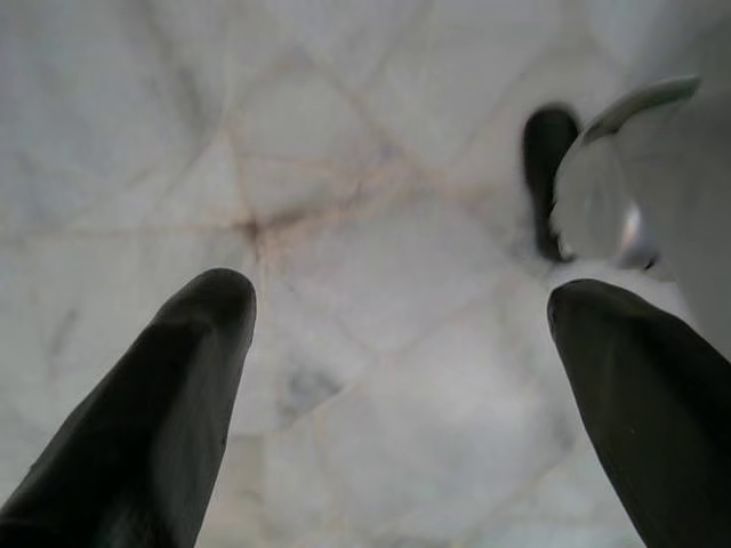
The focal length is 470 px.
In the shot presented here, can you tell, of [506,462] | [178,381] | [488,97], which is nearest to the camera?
[178,381]

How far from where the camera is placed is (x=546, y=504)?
0.664 metres

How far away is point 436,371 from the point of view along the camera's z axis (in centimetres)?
64.2

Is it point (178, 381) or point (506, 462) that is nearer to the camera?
point (178, 381)

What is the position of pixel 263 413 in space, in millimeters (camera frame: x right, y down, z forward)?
(-164, 206, 690)

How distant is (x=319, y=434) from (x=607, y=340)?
0.655 meters

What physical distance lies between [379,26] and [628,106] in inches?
15.80

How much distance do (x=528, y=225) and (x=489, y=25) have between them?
243 millimetres

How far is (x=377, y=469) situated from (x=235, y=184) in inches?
17.91

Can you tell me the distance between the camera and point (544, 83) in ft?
1.811

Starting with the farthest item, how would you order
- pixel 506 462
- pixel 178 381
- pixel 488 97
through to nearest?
pixel 506 462 → pixel 488 97 → pixel 178 381

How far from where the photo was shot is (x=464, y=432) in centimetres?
65.5

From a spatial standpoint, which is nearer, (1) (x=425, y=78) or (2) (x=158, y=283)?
(1) (x=425, y=78)

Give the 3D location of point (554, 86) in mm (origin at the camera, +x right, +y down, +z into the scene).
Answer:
(215, -225, 551)

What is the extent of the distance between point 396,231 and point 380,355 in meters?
0.175

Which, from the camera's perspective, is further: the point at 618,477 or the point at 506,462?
the point at 506,462

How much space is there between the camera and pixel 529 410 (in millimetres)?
638

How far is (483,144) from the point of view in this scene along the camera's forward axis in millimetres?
574

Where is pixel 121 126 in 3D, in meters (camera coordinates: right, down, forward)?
(-0.341, -0.202, 0.624)

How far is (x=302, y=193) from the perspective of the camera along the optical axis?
0.613 metres

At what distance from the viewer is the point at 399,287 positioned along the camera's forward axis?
2.048 ft

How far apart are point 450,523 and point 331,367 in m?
0.295

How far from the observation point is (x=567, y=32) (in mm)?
539
